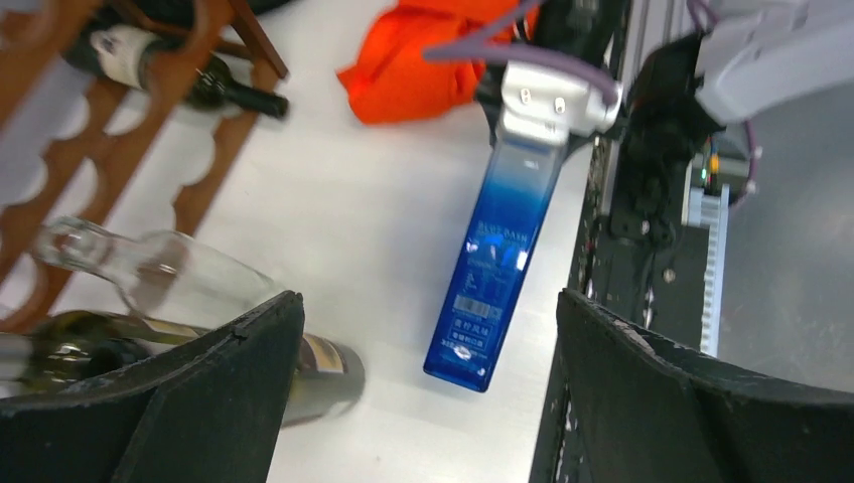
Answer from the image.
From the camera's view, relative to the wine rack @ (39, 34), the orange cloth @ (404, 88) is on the right.
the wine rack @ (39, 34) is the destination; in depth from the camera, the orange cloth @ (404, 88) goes closer
